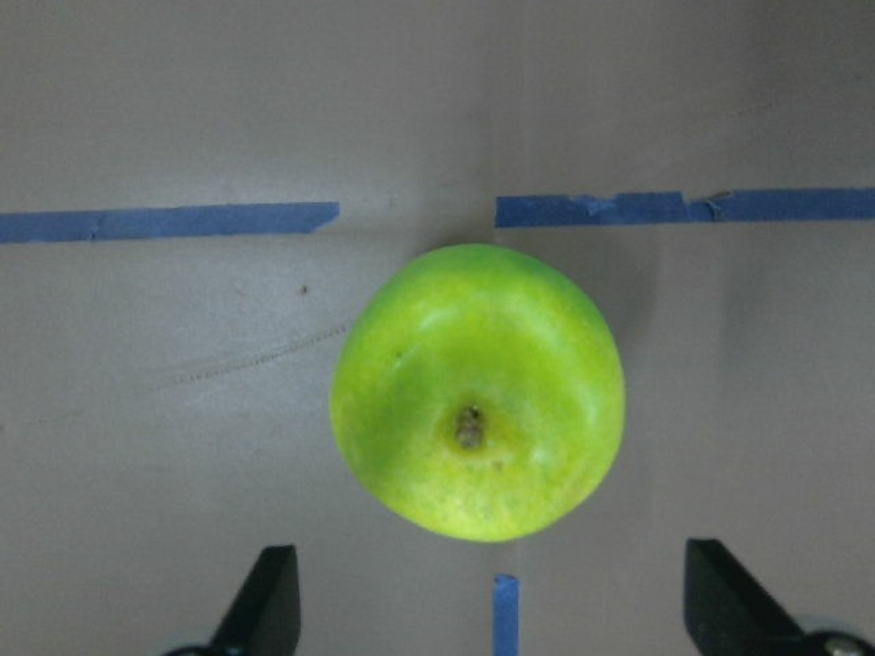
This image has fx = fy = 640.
will need to grip the green apple, how wide is it
Options: 3.7 centimeters | 5.4 centimeters | 7.8 centimeters
-> 7.8 centimeters
